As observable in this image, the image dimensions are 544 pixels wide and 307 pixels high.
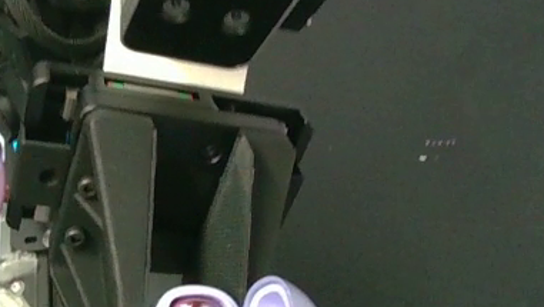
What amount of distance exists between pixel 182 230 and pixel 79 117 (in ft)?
0.190

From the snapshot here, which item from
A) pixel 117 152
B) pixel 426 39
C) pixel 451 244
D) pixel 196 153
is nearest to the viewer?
pixel 117 152

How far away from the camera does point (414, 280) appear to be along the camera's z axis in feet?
1.801

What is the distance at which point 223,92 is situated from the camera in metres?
0.206

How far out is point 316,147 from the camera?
2.009 feet

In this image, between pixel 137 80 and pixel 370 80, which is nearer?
pixel 137 80

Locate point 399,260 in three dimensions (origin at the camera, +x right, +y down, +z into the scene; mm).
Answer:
(107, 92, 557)

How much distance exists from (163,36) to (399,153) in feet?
1.541

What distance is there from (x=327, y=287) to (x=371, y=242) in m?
0.062

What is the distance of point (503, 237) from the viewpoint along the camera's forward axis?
1.930 ft

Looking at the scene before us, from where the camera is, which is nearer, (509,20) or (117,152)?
(117,152)

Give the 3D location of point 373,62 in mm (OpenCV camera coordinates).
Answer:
(107, -100, 688)

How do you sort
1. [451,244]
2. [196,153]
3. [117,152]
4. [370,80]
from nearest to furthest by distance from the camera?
[117,152]
[196,153]
[451,244]
[370,80]

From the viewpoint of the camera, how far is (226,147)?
0.659ft

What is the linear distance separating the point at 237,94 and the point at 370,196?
39.7cm

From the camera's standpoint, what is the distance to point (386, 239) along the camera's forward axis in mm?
567

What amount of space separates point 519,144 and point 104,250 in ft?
1.821

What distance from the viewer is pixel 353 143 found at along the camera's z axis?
623 mm

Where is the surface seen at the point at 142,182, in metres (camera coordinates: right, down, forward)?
(-0.038, 0.008, 0.178)

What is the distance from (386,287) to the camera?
541mm

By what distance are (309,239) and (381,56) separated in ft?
0.808

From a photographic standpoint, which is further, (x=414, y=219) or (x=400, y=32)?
(x=400, y=32)

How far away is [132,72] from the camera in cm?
19.0
